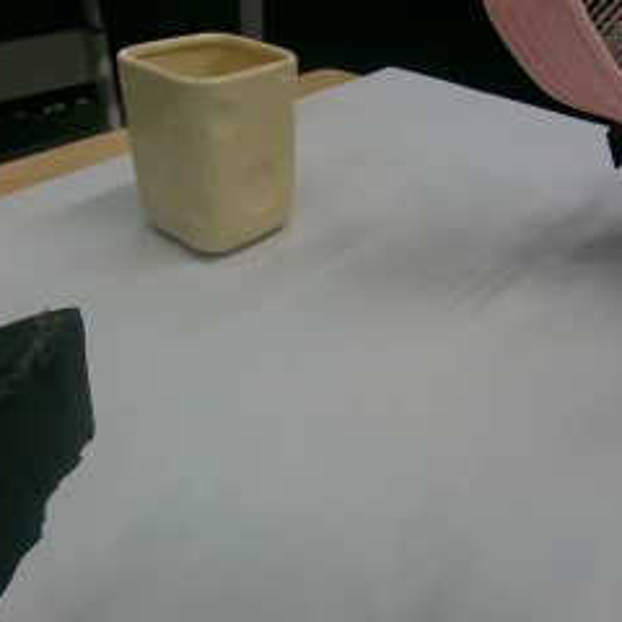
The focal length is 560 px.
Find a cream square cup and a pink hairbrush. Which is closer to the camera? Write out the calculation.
Cream square cup: at (206, 84), depth ≈ 28.1 cm
Pink hairbrush: at (581, 45), depth ≈ 24.7 cm
Compare the depths: 24.7 < 28.1
Closer: pink hairbrush
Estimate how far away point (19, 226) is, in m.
0.374
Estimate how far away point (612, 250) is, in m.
0.384
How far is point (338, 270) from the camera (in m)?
0.350
